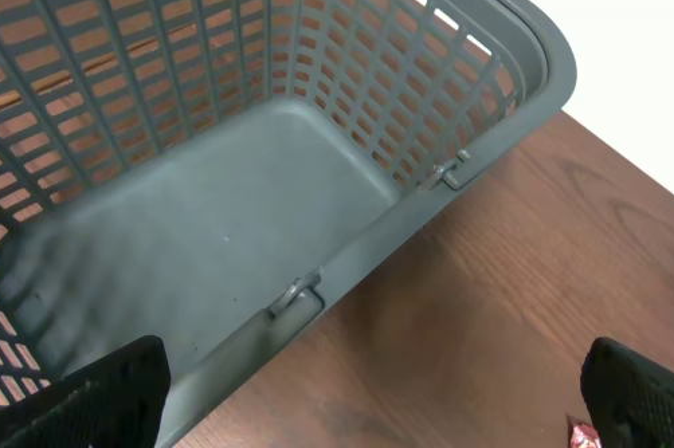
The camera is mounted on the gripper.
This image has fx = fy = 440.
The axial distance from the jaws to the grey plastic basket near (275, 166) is 38.4cm.
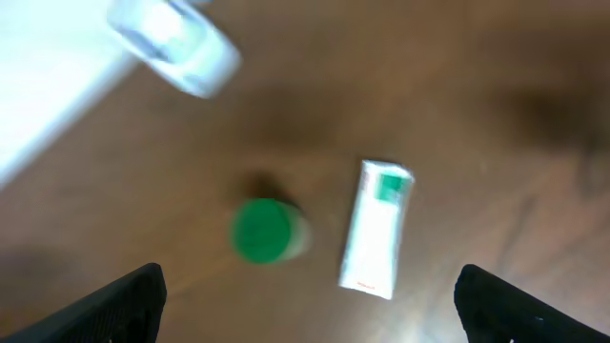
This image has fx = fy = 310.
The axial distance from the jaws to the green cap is 17.6cm.
